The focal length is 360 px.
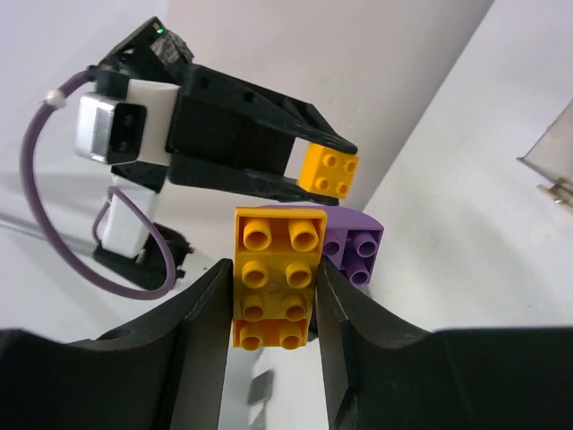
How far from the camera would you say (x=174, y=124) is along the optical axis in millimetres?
255

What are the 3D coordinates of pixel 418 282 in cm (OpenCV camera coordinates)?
(19.9, 9.9, 53.8)

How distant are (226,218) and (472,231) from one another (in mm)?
597

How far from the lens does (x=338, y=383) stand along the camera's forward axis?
0.283 feet

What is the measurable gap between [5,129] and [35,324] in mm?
544

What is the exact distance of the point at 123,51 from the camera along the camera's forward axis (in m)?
0.285

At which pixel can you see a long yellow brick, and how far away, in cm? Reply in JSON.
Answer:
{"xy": [276, 279], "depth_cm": 13.0}

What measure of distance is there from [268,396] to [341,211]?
964mm

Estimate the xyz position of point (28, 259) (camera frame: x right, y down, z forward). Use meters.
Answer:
(-0.666, 0.107, 0.896)

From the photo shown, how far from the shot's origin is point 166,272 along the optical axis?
512 millimetres

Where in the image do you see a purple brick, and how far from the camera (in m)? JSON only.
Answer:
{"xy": [354, 252], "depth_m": 0.162}

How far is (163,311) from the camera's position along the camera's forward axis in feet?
0.291

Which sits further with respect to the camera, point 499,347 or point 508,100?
point 508,100

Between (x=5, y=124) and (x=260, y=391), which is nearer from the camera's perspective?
(x=5, y=124)

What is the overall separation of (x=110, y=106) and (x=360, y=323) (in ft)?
0.680

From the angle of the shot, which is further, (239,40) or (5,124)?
(5,124)

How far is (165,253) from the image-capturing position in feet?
1.662

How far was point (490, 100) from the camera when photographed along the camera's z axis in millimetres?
530

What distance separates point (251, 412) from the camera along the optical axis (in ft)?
3.465
